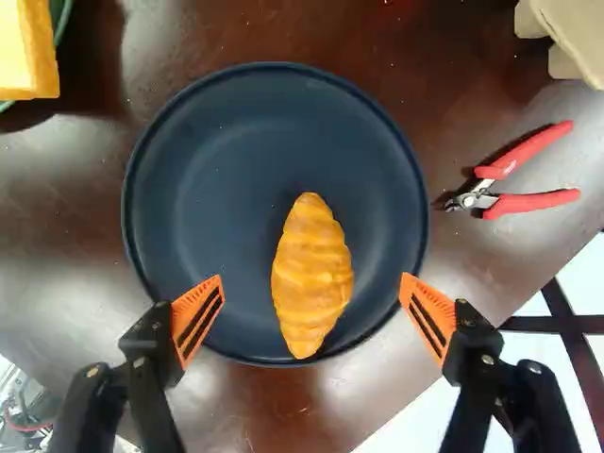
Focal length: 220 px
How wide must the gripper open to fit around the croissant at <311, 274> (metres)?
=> ~0.065 metres
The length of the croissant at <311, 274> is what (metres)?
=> ~0.139 metres
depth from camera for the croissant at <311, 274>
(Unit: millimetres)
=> ~166 millimetres
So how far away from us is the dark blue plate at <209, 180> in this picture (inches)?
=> ~7.8 inches
